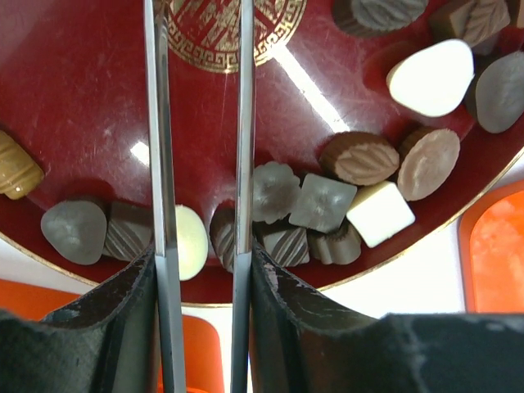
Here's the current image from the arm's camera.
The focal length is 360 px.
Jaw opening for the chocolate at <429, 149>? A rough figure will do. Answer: 1 inch
